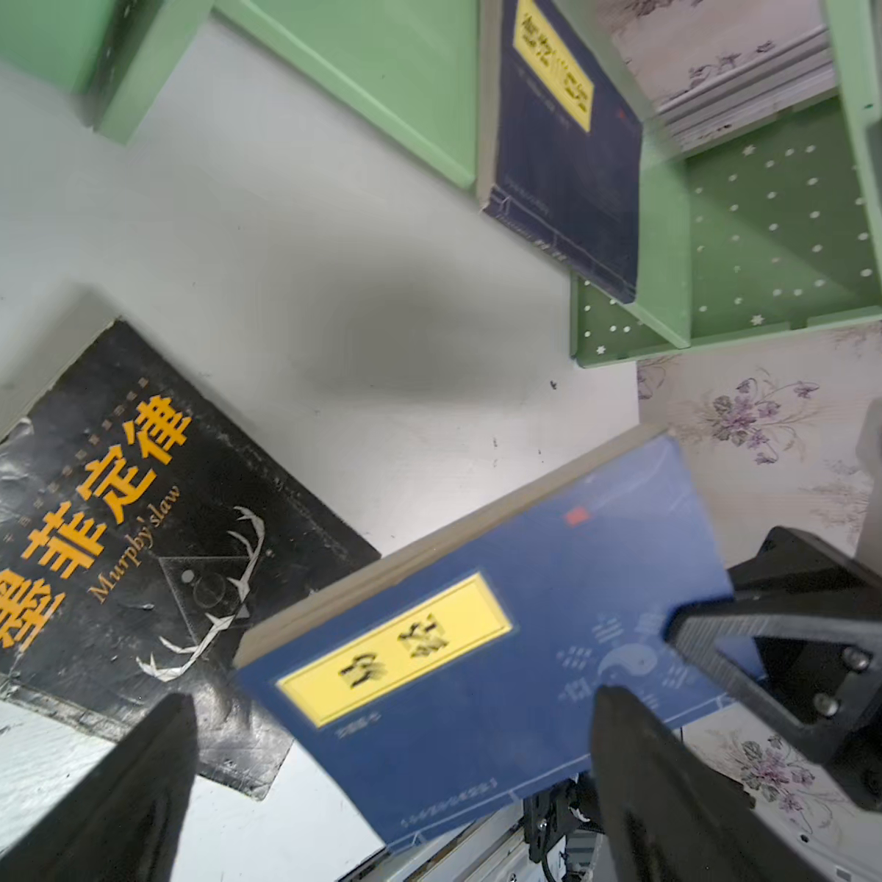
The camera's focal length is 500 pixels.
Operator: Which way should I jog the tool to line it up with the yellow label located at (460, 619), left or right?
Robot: right
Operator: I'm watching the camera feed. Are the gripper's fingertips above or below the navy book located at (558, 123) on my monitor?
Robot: below
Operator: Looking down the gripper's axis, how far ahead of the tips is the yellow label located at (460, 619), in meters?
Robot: 0.082 m
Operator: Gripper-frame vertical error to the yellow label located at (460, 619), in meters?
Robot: down by 0.061 m
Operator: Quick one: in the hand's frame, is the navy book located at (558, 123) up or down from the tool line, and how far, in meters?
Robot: up by 0.110 m
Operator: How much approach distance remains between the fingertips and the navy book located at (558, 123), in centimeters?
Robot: 28.8 cm
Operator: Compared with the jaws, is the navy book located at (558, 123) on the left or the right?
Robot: right
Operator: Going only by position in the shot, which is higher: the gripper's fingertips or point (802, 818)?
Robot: the gripper's fingertips
